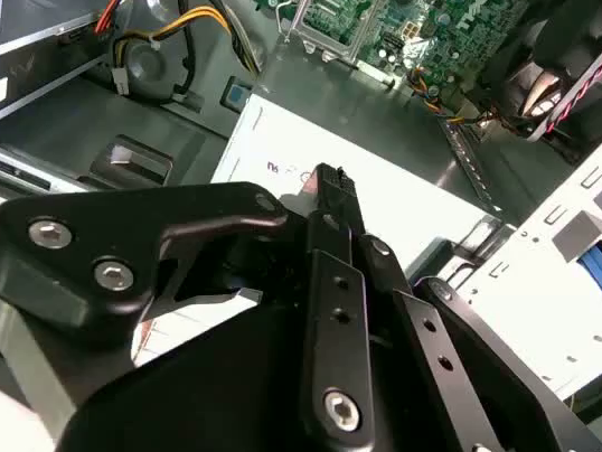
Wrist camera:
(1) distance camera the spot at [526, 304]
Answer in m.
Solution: Around 0.460 m.
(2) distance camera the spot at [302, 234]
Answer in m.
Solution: Around 0.117 m.
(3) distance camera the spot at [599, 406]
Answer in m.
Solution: Around 1.804 m.
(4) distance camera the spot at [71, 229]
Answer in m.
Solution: Around 0.077 m.
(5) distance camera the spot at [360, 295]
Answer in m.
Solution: Around 0.093 m.
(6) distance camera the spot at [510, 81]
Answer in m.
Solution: Around 0.249 m.
